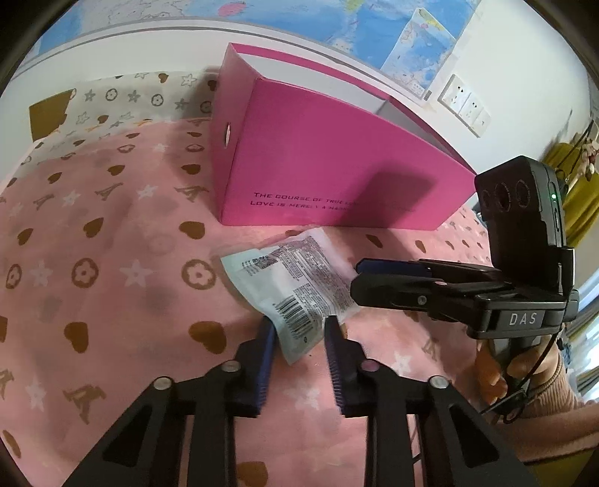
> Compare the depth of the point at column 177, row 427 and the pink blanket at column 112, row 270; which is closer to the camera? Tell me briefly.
The point at column 177, row 427 is in front.
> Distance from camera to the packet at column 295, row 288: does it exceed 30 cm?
No.
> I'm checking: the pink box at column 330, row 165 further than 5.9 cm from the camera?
Yes.
